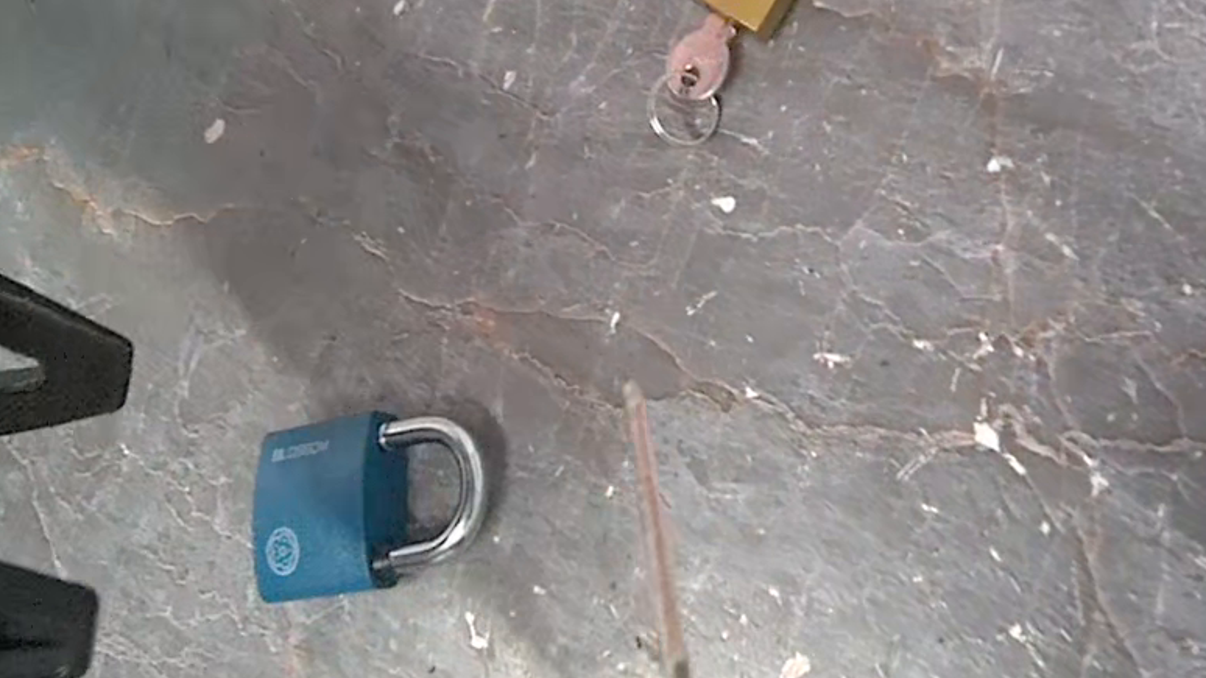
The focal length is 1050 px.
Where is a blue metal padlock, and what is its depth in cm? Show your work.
Position in the image: (334, 479)
Endpoints: (254, 519), (485, 483)
Apparent size = √((485 − 254)² + (519 − 483)²) = 234 px
Physical size ≈ 5.5 cm
Distance = focal length × physical size ÷ apparent size = 1050 × 5.5 ÷ 234 = 24.7 cm
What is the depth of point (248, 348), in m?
0.283
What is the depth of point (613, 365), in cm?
23.0
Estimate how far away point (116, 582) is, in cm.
28.5
